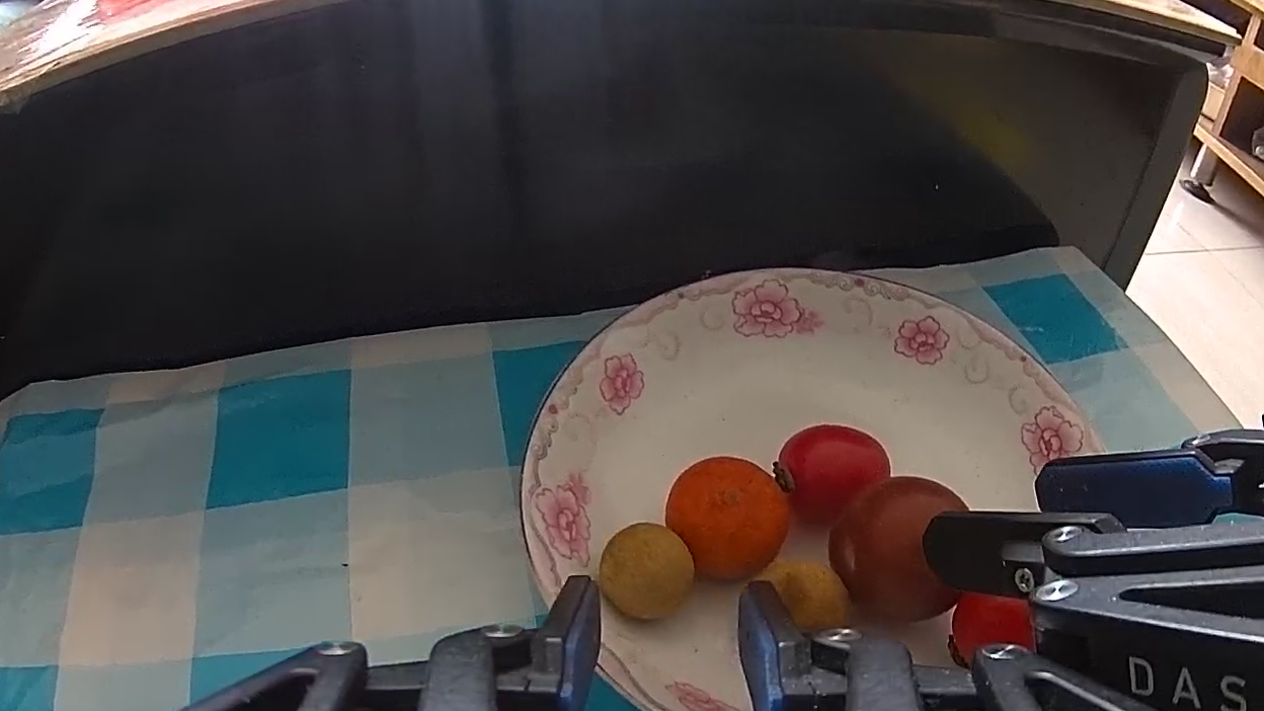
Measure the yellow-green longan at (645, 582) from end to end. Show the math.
Real size ≈ 2.6 cm
Endpoints: (645, 523), (645, 621)
Size in the image = 621 - 523 = 98 px
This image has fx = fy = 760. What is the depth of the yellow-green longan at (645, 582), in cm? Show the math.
Distance = focal length * real size / size in the image = 760 * 2.6 / 98 = 20.2 cm
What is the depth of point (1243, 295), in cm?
84.8
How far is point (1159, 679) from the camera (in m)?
0.081
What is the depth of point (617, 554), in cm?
19.6
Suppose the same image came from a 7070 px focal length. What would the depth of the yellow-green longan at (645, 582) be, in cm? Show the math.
Distance = focal length * real size / size in the image = 7070 * 2.6 / 98 = 187.6 cm
